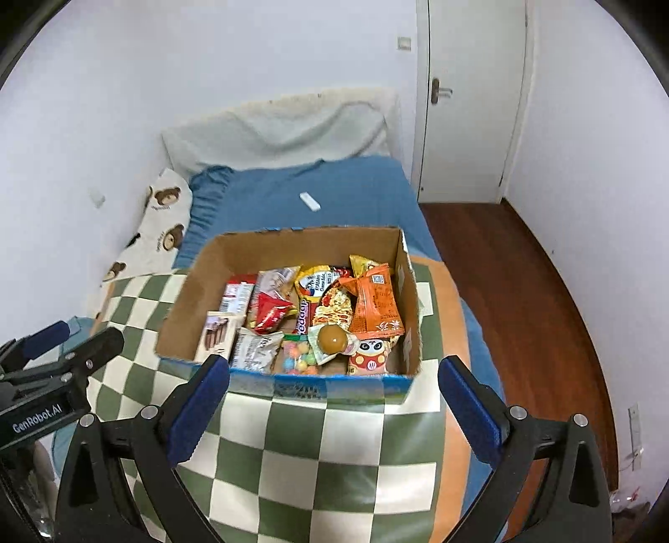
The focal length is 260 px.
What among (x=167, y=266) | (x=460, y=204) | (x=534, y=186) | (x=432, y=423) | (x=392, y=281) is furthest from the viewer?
(x=460, y=204)

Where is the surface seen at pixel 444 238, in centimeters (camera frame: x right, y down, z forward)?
(74.6, -29.2, 159.6)

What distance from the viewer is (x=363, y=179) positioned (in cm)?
127.7

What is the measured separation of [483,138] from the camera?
1.387 metres

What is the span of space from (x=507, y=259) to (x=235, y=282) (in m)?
1.690

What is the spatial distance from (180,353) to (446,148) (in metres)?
1.849

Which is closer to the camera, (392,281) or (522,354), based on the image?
(392,281)

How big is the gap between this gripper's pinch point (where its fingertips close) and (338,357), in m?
0.217

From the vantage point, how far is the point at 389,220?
41.92 inches

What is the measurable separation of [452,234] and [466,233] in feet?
0.416

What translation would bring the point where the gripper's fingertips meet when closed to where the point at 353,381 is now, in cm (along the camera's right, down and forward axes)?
(2.0, 6.1, 11.0)

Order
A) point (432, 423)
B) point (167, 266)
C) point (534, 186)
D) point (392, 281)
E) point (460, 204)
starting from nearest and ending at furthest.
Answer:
point (432, 423) → point (392, 281) → point (167, 266) → point (534, 186) → point (460, 204)

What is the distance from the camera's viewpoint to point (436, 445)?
260 millimetres

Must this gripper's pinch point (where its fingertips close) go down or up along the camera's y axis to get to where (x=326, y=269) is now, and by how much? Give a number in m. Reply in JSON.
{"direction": "up", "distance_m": 0.060}

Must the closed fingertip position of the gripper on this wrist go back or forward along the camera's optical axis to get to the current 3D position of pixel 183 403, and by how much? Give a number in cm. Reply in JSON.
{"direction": "back", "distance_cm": 5.9}

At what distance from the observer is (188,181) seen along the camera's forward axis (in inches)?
55.89

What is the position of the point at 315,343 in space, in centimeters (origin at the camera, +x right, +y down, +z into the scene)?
(-2.2, 8.0, 33.2)

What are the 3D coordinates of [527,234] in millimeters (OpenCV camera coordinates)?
(1510, -372, 1564)

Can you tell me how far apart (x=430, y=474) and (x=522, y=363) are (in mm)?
1170

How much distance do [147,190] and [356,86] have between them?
136.5cm

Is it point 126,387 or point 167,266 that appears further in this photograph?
point 167,266

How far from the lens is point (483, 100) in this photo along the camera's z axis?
45.78 inches

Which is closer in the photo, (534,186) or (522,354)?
(522,354)

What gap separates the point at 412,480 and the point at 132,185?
1655 millimetres

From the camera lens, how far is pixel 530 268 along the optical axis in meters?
1.387

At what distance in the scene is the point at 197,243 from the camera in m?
1.088

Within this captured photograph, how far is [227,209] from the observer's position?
1.224 meters
